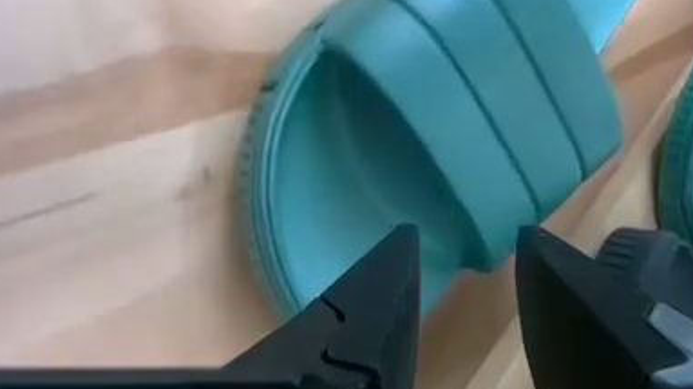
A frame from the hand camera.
[request] Which one is farther, camera-wise: pixel (x=266, y=203) or pixel (x=482, y=299)?
[reply] pixel (x=482, y=299)
[request] Relative to the camera, is pixel (x=359, y=290) nearer than pixel (x=277, y=312)? Return a boolean.
[reply] true
[request] Tell me the distance from the viewpoint to pixel (x=29, y=26).
[reply] 16.5 centimeters
[request] camera to pixel (x=116, y=344) distance pls
[reply] 18.5 centimeters
[request] What's the depth to pixel (x=275, y=113)?
[reply] 18.3 centimeters
